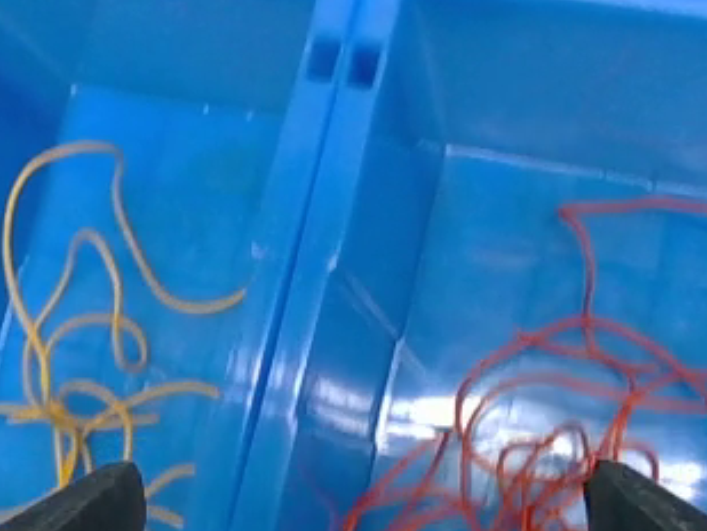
Find the real distance, not the image one, between the spot at (520, 289) and the spot at (168, 433). Tell me briefly. Looks like 138 millimetres.
Tell me how far into the scene the spot at (417, 362) sits, measured from the camera. Tell me briefly. That's 318 millimetres.
What is the distance between the spot at (44, 259) and the spot at (417, 362), measured point to point? Tell me briefly. Around 151 millimetres, point to point.
